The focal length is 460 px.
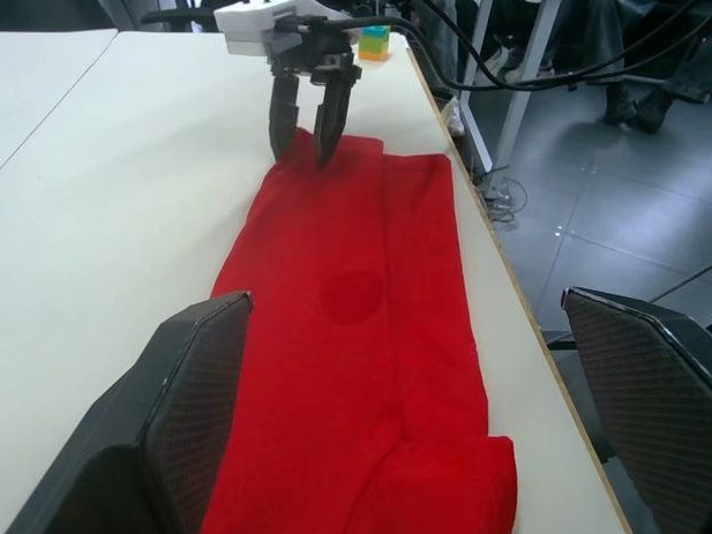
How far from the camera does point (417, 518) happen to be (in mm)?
182

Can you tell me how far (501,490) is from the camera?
0.19m

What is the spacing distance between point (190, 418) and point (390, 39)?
2.220ft

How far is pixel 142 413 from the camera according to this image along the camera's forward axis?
5.8cm

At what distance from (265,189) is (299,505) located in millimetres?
231

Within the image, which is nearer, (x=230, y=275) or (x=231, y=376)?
(x=231, y=376)

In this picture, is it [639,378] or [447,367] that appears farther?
[447,367]

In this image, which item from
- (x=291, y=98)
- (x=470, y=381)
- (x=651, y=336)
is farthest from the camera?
(x=291, y=98)

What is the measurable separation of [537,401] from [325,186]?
213 mm

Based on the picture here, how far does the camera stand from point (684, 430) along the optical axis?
2.55 inches

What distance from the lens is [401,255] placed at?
305mm

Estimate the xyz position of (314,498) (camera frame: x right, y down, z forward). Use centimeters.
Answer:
(-1.8, 9.9, 19.2)

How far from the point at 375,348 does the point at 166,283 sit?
0.14m

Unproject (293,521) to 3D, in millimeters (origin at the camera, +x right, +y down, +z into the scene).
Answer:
(-26, 105, 186)

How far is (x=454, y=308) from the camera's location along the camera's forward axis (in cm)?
27.4

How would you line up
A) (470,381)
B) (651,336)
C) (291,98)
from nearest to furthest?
(651,336) → (470,381) → (291,98)

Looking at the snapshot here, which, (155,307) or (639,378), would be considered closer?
(639,378)

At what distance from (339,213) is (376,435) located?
16.8 cm

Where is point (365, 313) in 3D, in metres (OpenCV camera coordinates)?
(0.005, 0.027, 0.267)

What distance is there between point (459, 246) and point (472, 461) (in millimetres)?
158

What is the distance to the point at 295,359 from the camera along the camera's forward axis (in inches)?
9.52

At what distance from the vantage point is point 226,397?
8.2 cm

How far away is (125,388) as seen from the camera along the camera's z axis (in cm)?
6.2
